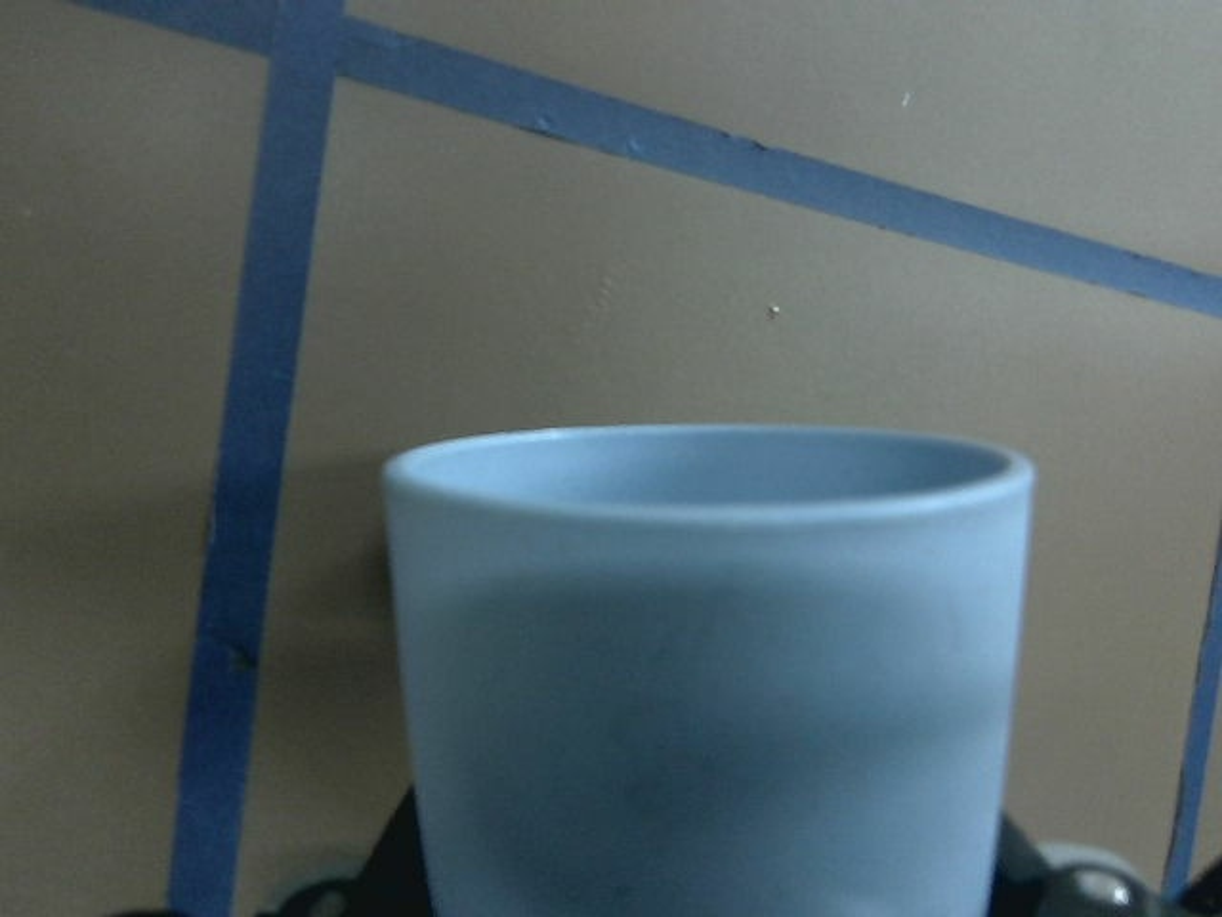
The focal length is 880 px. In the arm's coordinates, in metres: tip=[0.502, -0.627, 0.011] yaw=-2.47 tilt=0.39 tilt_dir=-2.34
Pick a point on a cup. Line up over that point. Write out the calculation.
Cup: pixel (707, 658)
Going straight down, the gripper lands at: (661, 767)
Gap right in the picture: about -0.016 m (measured parallel to the ground, though from here the point appears right of the landing spot)
Gap up in the picture: about 0.036 m
Picture right, in the arm's axes = (cos(yaw), sin(yaw)) = (cos(-2.47), sin(-2.47)) = (-0.783, -0.622)
Picture up, in the arm's axes = (-sin(yaw), cos(yaw)) = (0.622, -0.783)
Move = gap right * picture right + gap up * picture up = -0.016 * (-0.783, -0.622) + 0.036 * (0.622, -0.783) = (0.035, -0.018) m
Target = tip + move = (0.502, -0.627) + (0.035, -0.018) = (0.537, -0.645) m
Distance to move = sqrt(0.035^2 + (-0.018)^2) = 0.039 m
Already lined up (within 0.02 m)? 0.039 >= 0.02, so no
